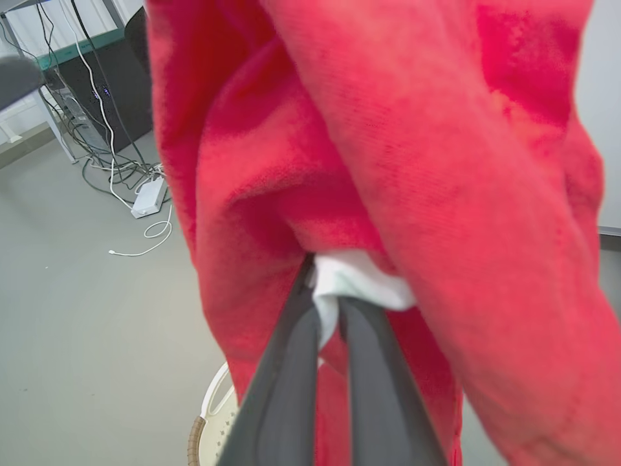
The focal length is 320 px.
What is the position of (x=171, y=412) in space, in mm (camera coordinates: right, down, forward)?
(-259, 334, 601)

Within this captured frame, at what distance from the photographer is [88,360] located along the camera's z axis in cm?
75.2

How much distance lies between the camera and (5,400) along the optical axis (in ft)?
2.370

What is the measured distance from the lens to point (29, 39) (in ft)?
4.676

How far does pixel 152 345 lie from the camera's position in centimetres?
73.0

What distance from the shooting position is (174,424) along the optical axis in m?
0.580

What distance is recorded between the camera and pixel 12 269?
112.8 centimetres

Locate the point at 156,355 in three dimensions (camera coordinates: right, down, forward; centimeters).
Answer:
(-33.3, 26.6, 70.6)

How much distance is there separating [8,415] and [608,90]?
1.282 metres

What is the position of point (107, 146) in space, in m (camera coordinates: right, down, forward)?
(-1.016, -0.434, 1.637)

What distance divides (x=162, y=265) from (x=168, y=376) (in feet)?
1.186

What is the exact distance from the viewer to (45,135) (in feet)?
7.163

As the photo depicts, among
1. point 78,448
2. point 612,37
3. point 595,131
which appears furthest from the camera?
point 78,448

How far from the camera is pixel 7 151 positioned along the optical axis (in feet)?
6.545

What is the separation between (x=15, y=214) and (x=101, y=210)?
0.548 m

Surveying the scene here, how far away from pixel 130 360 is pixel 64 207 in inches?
39.72

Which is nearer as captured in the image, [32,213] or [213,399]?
[213,399]

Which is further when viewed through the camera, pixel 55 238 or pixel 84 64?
pixel 84 64

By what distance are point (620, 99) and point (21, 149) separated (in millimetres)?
2840

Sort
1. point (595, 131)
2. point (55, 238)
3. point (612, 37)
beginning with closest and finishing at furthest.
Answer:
point (612, 37) < point (595, 131) < point (55, 238)

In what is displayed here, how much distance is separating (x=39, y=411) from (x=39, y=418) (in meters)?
0.017

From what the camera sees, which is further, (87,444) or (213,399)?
(87,444)

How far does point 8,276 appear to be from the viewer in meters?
1.106
